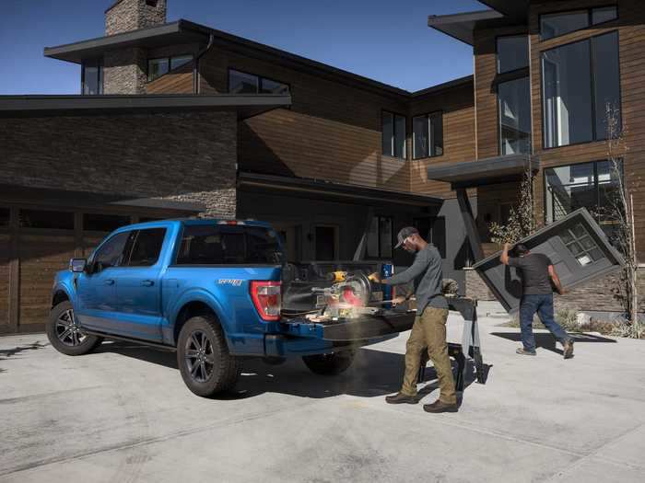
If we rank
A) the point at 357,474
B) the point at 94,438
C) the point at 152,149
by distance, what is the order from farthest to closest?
1. the point at 152,149
2. the point at 94,438
3. the point at 357,474

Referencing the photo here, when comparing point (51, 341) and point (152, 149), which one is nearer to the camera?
point (51, 341)

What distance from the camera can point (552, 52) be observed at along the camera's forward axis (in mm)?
17016

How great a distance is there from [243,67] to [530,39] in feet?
28.6

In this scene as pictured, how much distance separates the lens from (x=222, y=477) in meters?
3.98

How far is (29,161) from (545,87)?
14.1 meters

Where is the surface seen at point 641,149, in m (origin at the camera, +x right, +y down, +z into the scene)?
(8.43, -2.43, 15.15)

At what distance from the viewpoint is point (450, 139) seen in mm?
21750

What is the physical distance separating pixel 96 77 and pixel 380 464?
69.4 feet

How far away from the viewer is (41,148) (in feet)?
38.0

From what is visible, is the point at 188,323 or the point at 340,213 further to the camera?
the point at 340,213

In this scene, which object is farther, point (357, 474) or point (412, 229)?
point (412, 229)

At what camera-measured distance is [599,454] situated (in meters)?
4.51

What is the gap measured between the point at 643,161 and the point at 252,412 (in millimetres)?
13640

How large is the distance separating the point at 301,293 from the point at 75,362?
13.9ft

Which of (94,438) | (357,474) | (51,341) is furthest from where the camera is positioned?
(51,341)

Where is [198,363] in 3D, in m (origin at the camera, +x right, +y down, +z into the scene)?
(-1.36, 1.34, 6.29)

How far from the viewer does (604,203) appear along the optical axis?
51.4 feet

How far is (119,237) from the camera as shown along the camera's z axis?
8297mm

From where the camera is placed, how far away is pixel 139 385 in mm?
6898

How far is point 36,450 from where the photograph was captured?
453cm

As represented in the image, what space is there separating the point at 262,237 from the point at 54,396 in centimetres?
312

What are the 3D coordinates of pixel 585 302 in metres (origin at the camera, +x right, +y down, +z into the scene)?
(6.83, 1.58, 14.90)
